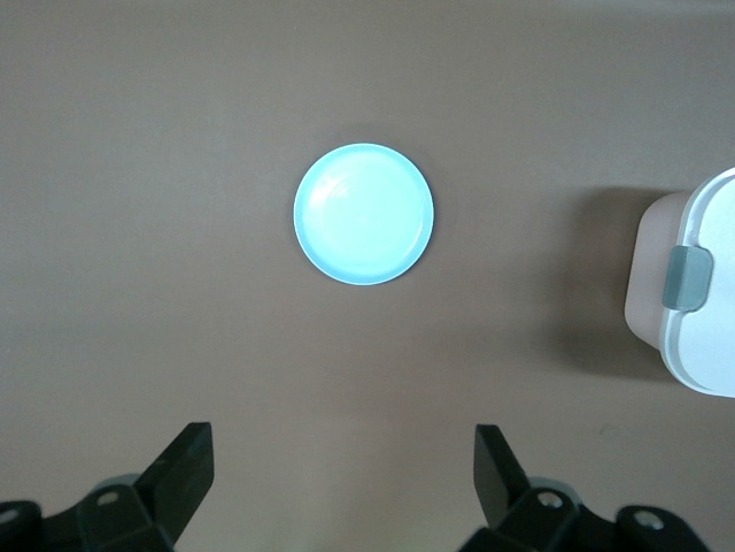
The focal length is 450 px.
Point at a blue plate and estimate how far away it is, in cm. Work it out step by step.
Location: (363, 207)
Endpoints: (364, 144), (364, 284)
Size in the image = 284 − 144 = 140 px
Physical size ≈ 18.5 cm
Distance from the camera = focal length × physical size ÷ size in the image = 450 × 18.5 ÷ 140 = 59.5 cm
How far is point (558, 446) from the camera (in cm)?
63.7
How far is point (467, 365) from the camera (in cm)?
62.8
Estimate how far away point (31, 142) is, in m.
0.618
